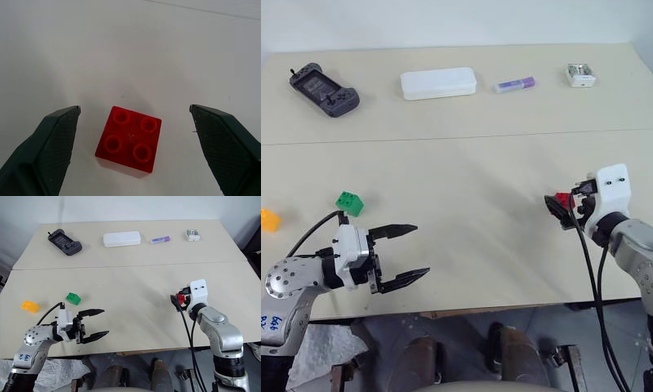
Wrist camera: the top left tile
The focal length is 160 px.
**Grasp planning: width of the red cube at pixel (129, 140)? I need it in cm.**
3.4

